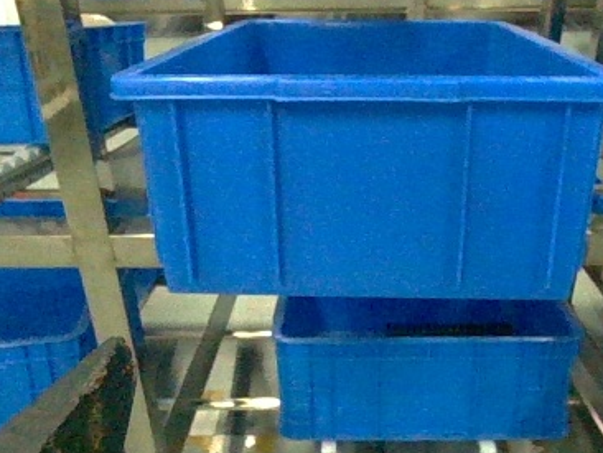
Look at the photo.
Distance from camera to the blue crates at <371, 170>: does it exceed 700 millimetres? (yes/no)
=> no
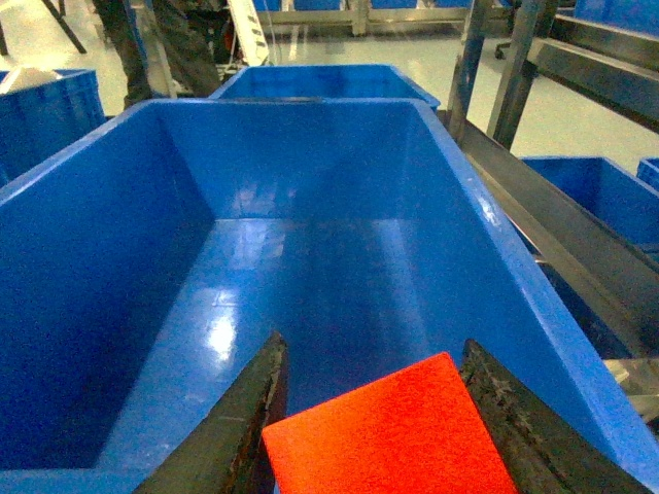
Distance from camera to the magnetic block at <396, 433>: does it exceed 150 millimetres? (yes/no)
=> no
